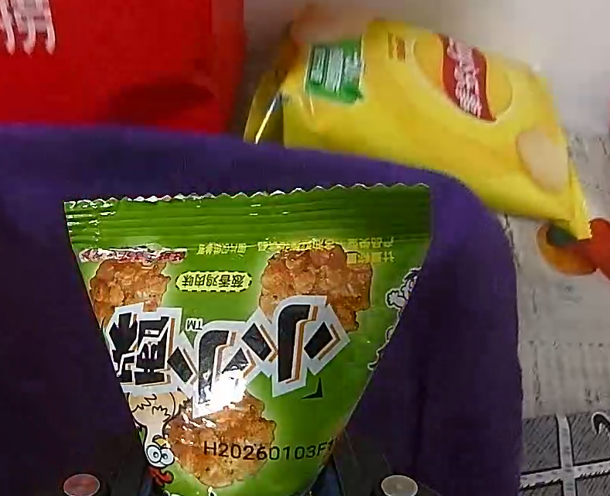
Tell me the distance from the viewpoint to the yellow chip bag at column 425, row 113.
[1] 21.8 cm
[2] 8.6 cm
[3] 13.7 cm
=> 1
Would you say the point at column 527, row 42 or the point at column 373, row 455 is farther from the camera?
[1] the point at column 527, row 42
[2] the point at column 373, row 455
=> 1
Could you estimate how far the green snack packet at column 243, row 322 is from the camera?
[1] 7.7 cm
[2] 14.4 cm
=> 1
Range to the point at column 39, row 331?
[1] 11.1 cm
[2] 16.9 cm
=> 2
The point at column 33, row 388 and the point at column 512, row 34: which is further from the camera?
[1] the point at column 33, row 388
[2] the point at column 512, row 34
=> 2
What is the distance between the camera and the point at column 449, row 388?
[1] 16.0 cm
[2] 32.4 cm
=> 1
